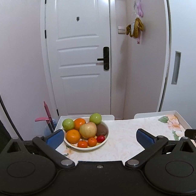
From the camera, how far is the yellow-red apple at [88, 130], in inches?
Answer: ~16.3 inches
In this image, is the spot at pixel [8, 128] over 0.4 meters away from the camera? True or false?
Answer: True
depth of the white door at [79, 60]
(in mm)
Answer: ~1267 millimeters
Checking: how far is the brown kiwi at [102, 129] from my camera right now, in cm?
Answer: ~45.1 centimeters
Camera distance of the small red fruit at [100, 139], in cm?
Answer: ~41.7 centimeters
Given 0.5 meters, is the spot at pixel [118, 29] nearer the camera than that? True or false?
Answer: False
